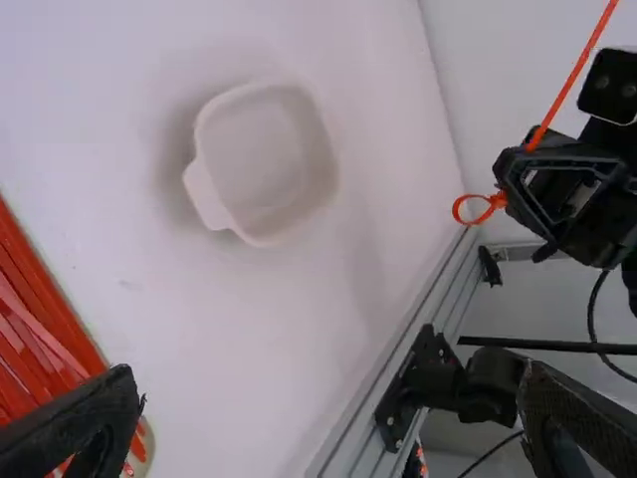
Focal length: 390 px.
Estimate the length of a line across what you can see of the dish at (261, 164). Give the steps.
Real span ≈ 14.4 cm
Edge pixels: (228, 91), (285, 233)
Apparent span = sqrt((285 - 228)^2 + (233 - 91)^2) = 153 px
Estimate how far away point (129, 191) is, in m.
0.31
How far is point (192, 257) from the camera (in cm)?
34.7
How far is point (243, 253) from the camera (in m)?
0.39
